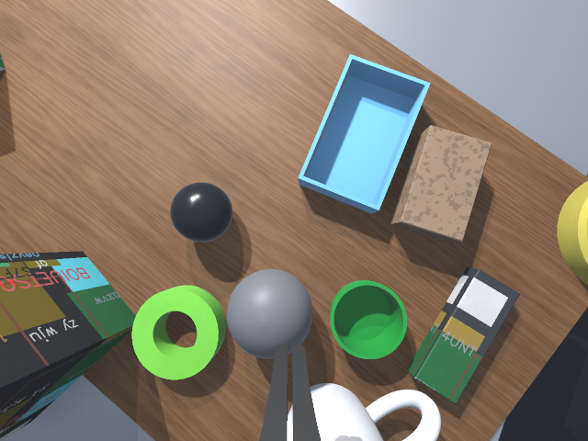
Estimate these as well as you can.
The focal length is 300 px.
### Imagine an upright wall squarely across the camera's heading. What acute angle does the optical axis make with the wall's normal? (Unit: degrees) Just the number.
85

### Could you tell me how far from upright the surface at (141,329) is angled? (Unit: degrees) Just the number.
90

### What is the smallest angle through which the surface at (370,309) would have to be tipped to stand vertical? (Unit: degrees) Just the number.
90

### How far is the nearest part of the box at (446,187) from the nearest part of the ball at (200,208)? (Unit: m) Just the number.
0.116

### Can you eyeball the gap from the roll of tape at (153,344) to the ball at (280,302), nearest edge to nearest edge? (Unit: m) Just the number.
0.013

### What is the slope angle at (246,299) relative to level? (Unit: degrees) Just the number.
37

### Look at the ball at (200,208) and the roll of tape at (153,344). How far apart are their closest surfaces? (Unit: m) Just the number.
0.036

